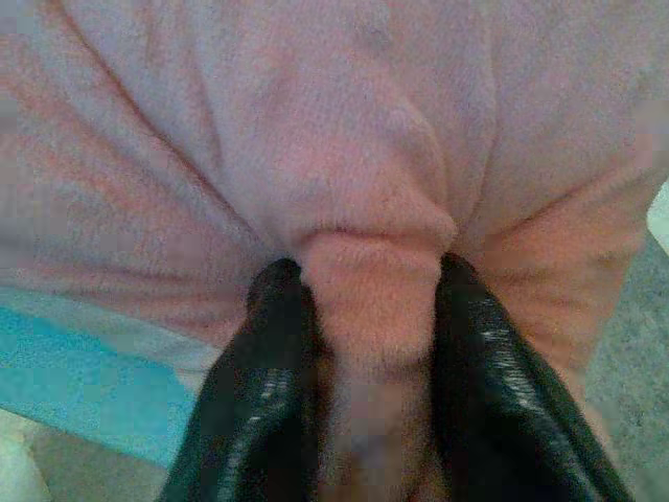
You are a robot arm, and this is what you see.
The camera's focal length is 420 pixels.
Quick one: depth of the spot at x=664, y=59? Roughly is fine. Reply in plain English.
The z-distance from the camera to the spot at x=664, y=59 is 86 millimeters.
Tell me if the spot at x=144, y=35 is beyond 30 millimeters from the camera.
yep
Measure how far the spot at x=144, y=35 and the spot at x=372, y=231 are from each other. Roughly is fine. Reply in plain English.
distance from the spot at x=144, y=35 to the spot at x=372, y=231 is roughly 52 millimeters
is the spot at x=502, y=278 closer than 46 millimeters to the camera
nope
Is the spot at x=466, y=245 in front of the spot at x=372, y=231, as seen from the camera?
nope
So how far away from us is the spot at x=406, y=439 in this picture? Roughly is fine. Reply in plain English.
The estimated depth of the spot at x=406, y=439 from the camera is 71 millimeters.
What's the camera's distance to the spot at x=270, y=215? Roughly is fine. Reply in plain English.
The distance between the lens and the spot at x=270, y=215 is 77 millimeters.
